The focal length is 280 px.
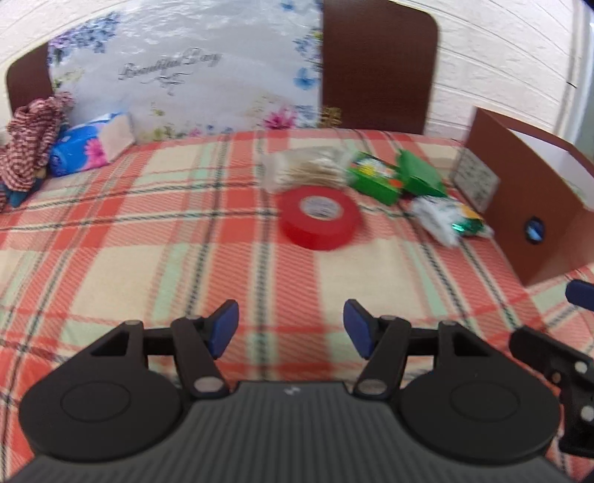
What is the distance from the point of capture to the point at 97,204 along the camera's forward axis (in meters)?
0.270

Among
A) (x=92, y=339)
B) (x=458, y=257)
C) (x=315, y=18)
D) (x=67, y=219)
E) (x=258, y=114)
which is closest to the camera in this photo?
(x=92, y=339)

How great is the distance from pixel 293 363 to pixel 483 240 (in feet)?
0.757

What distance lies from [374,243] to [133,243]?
216 mm

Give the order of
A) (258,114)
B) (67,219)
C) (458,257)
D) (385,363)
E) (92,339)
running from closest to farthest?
(385,363) < (92,339) < (458,257) < (67,219) < (258,114)

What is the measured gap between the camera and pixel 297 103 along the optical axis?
405mm

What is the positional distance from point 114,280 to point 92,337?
5.5cm

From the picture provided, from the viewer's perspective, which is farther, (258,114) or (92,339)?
(258,114)

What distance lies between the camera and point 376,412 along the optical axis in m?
0.050

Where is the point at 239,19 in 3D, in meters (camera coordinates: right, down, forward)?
(-0.073, -0.322, 0.305)

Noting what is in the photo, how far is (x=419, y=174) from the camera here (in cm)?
26.5

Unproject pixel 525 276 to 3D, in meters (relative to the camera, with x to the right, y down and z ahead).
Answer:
(0.226, 0.036, 0.191)

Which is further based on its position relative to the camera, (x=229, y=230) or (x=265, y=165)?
(x=265, y=165)

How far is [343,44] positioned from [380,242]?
321mm

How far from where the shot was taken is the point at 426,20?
307mm

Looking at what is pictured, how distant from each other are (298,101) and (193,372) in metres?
0.427

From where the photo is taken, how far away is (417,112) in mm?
419

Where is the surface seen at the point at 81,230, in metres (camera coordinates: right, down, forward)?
(-0.223, -0.010, 0.237)

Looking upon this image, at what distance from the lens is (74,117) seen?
0.352 m

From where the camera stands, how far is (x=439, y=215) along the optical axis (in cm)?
22.4

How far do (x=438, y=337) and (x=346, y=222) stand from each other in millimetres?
160

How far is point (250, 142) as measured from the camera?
0.372 meters

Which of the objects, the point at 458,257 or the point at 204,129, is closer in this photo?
the point at 458,257
